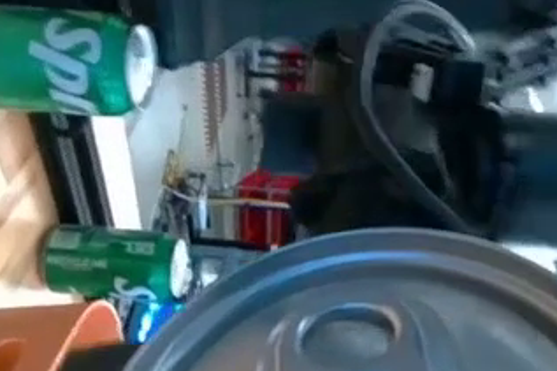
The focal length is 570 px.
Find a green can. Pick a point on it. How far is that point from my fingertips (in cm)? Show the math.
Where the fingertips would meet: pixel (366, 365), depth ~ 10.9 cm
Green can: pixel (28, 58), depth ~ 35.2 cm
Ahead = object depth - fingertip depth = 35.2 - 10.9 = 24.3 cm
Right of the fingertips ~ -18.5 cm
Down from the fingertips ~ -14.8 cm
Total distance = sqrt(ahead**2 + right**2 + down**2) = sqrt(24.3**2 + (-18.5)**2 + (-14.8)**2) = 33.9 cm
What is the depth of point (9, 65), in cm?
35.3
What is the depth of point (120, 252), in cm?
51.4
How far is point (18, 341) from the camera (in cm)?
30.2
